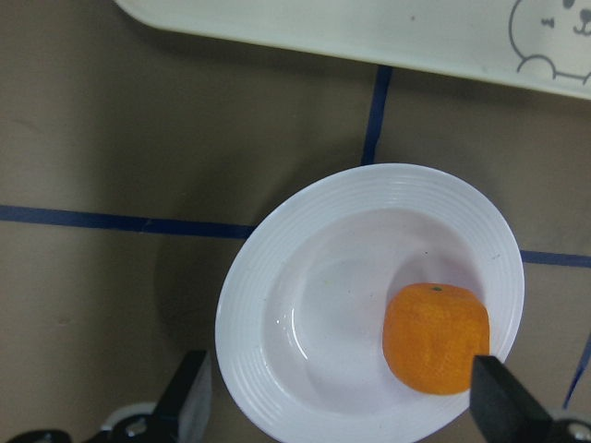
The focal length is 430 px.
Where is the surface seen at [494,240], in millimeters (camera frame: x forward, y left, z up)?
(296, -136, -12)

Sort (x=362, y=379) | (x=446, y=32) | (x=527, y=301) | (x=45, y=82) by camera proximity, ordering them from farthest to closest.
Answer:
(x=527, y=301) → (x=362, y=379) → (x=446, y=32) → (x=45, y=82)

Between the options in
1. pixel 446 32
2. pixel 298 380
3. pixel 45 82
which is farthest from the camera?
pixel 298 380

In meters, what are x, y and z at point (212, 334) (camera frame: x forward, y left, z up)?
(0.308, 0.061, -0.080)

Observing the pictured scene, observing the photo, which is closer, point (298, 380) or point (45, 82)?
point (45, 82)

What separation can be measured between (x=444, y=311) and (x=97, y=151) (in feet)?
0.779

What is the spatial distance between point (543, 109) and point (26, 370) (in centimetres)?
40.3

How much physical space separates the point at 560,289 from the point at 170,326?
316 millimetres

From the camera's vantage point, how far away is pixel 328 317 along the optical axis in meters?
0.315

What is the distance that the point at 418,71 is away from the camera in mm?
281

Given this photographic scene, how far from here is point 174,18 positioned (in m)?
0.239

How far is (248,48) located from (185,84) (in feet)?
0.143

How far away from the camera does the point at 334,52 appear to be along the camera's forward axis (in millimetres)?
263

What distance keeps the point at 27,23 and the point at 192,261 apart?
0.539ft

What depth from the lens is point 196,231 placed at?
0.927ft

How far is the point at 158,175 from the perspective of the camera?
267 mm

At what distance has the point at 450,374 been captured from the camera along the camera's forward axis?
0.892 feet

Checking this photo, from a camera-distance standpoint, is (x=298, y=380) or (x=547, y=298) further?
(x=547, y=298)

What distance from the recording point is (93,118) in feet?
0.822

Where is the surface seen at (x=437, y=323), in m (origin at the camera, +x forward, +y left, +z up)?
(0.270, -0.088, -0.063)

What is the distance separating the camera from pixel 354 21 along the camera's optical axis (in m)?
0.261

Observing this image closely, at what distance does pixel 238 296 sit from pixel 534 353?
0.275 meters
